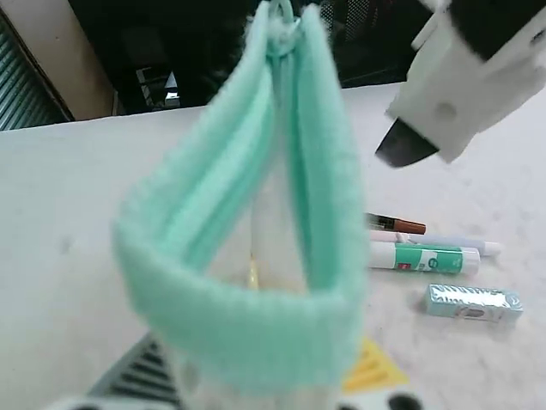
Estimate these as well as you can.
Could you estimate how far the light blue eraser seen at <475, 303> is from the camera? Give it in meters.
It's 0.263 meters away.

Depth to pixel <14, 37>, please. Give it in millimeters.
Its depth is about 1041 millimeters.

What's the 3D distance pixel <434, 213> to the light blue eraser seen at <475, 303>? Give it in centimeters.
About 9.8 centimeters apart.

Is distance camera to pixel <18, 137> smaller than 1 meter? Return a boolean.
True

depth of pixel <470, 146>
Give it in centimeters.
It's roughly 40.7 centimeters from the lens.

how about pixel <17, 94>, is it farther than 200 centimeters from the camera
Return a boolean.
False

